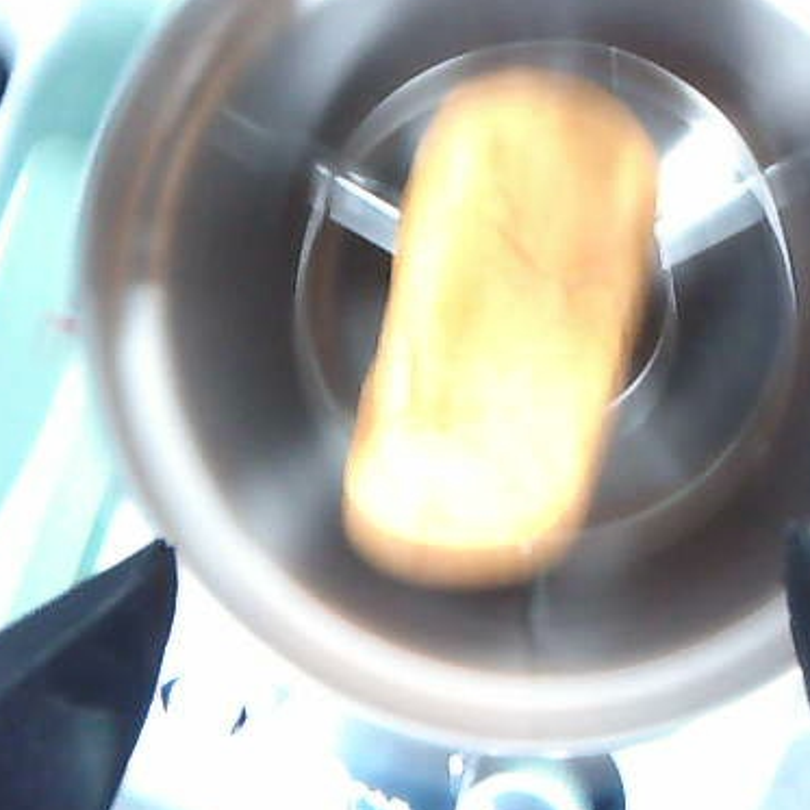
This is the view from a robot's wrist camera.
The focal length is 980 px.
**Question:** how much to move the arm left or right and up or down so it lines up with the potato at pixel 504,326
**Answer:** 0.003 metres right, then 0.013 metres up

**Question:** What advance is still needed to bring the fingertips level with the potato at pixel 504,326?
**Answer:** 0.050 metres

